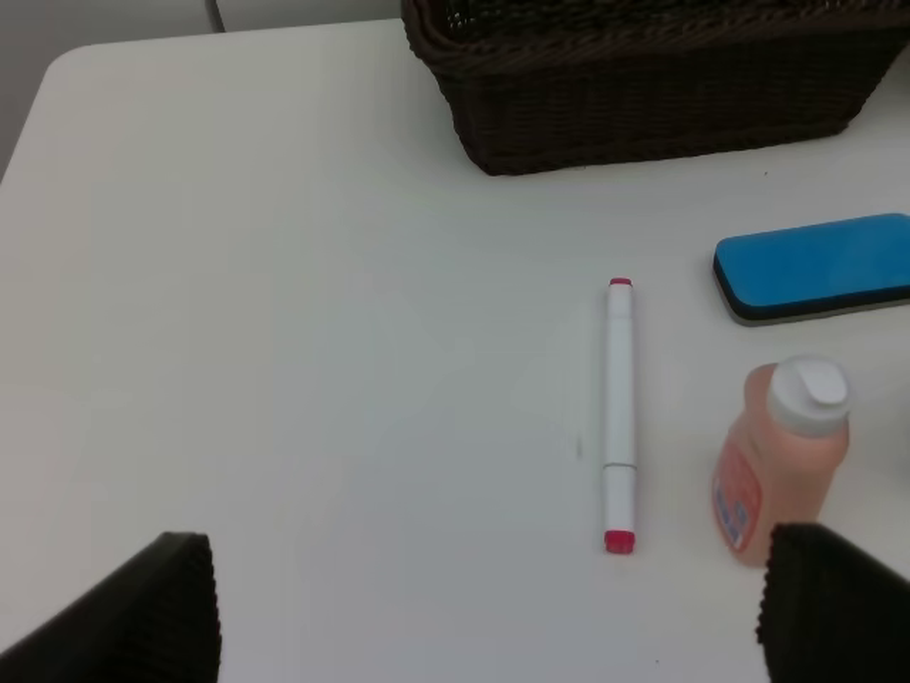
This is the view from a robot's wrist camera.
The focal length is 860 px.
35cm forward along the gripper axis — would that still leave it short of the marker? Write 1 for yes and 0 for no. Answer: 0
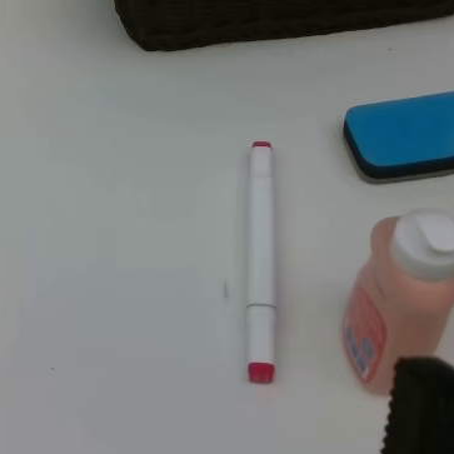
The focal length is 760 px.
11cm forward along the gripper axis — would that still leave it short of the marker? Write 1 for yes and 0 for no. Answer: 1
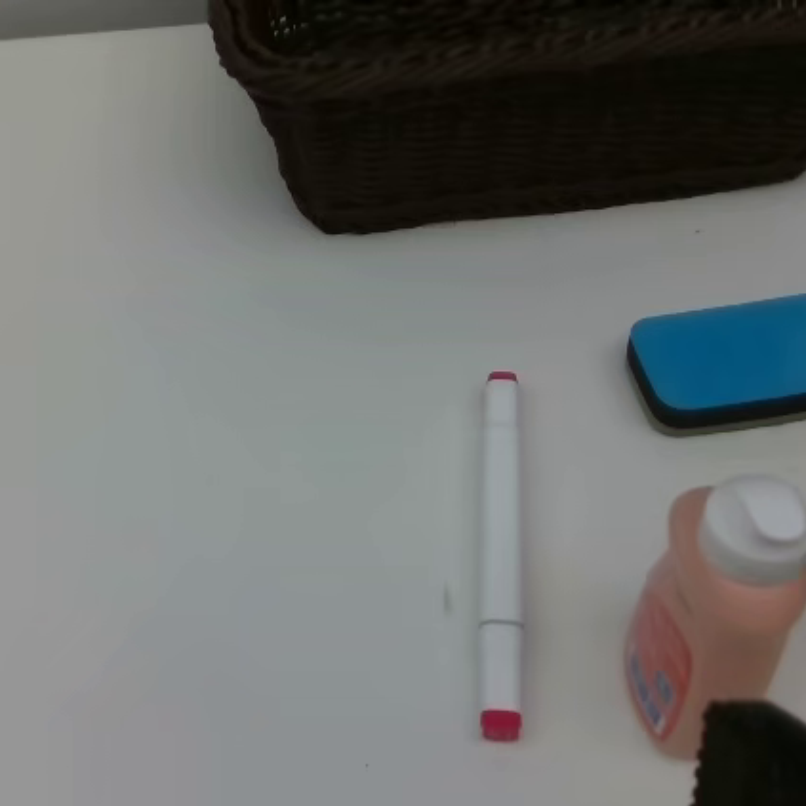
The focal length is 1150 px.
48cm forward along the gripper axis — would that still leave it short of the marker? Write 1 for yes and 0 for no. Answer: 0
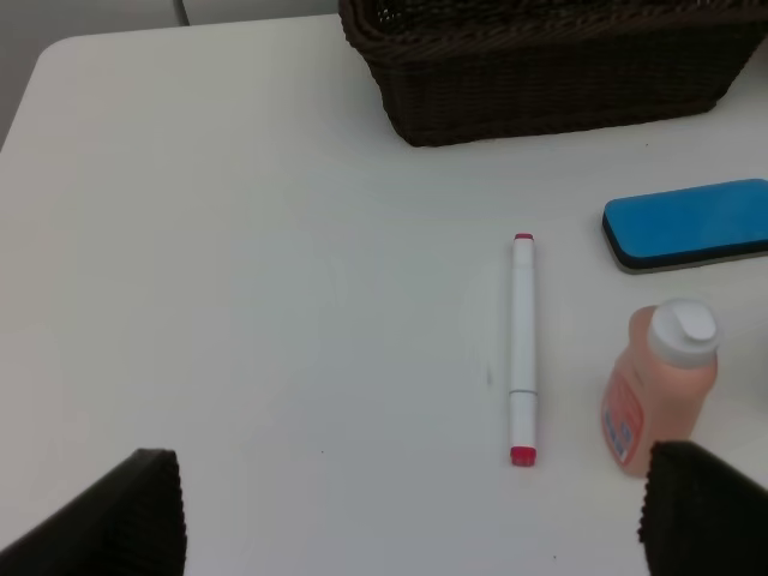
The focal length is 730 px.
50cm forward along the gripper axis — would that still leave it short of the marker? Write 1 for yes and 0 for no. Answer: 0
